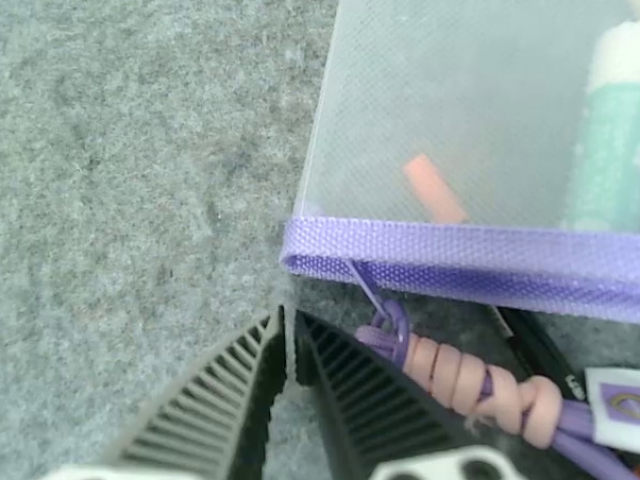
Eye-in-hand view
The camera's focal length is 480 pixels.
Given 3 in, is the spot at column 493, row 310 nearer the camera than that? no
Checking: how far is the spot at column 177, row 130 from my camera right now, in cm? 17.0 cm
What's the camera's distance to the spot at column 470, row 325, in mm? 139 mm
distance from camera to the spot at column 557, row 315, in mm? 138 mm
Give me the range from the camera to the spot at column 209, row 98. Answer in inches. 6.8 in
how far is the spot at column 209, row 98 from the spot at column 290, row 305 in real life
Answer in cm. 8.0 cm
